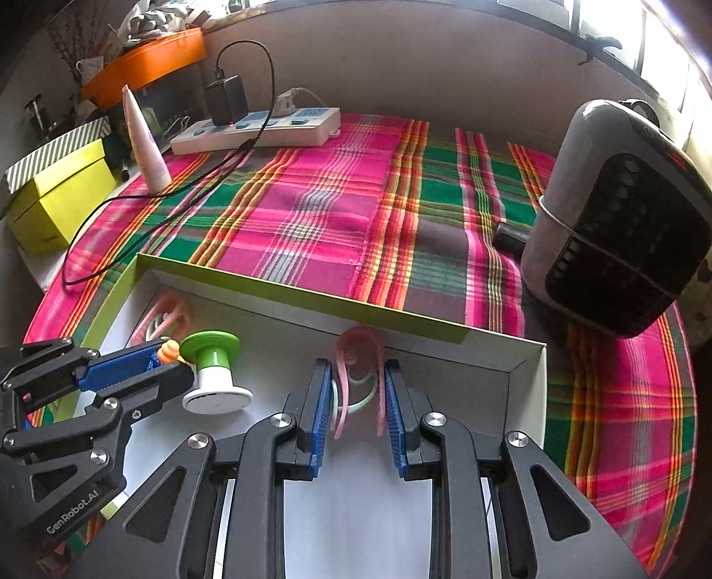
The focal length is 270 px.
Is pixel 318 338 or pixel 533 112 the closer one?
pixel 318 338

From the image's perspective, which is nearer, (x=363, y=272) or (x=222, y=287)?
(x=222, y=287)

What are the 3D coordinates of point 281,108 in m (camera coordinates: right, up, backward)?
(-0.089, 0.236, -0.271)

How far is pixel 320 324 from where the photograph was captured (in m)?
0.14

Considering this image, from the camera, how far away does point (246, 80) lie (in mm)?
363

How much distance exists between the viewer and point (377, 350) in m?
0.12

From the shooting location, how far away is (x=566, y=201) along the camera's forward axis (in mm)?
96

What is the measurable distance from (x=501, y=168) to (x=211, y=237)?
0.30m

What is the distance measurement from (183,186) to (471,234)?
299mm

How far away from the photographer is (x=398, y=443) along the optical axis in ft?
0.24

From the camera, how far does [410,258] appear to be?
0.567 feet

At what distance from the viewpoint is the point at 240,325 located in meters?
0.15

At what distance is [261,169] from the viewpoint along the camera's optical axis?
0.25 meters

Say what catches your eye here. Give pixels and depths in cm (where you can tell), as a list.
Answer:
- pink clip (356,356): 12.3 cm
- pale tube (147,142): 20.1 cm
- black charger (229,100): 26.1 cm
- yellow-green box (58,196)
- white power strip (302,134): 25.9 cm
- orange shelf (147,62)

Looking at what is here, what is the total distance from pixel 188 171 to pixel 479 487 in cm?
39.0

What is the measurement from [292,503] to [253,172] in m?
0.28

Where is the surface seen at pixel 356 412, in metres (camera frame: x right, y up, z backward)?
(0.001, -0.053, -0.120)

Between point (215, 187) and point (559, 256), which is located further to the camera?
point (215, 187)
